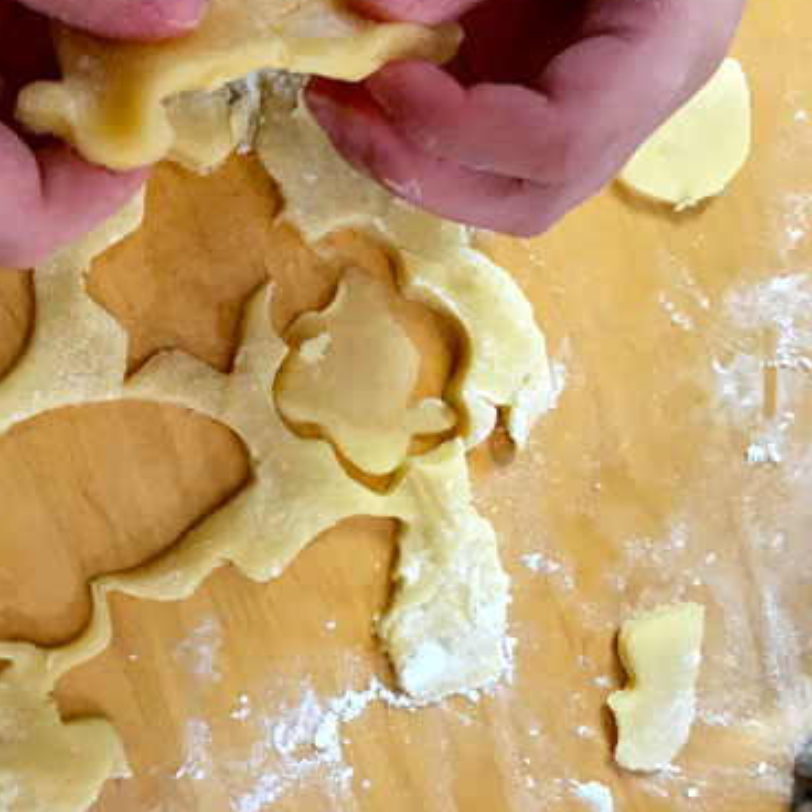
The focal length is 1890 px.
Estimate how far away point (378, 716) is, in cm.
40.2
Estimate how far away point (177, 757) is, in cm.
39.6
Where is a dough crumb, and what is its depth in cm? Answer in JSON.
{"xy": [658, 685], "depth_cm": 40.6}
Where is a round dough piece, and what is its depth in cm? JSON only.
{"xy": [696, 144], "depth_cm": 40.5}
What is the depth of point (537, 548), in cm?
40.8
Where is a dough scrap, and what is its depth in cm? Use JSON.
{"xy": [215, 54], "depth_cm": 29.9}
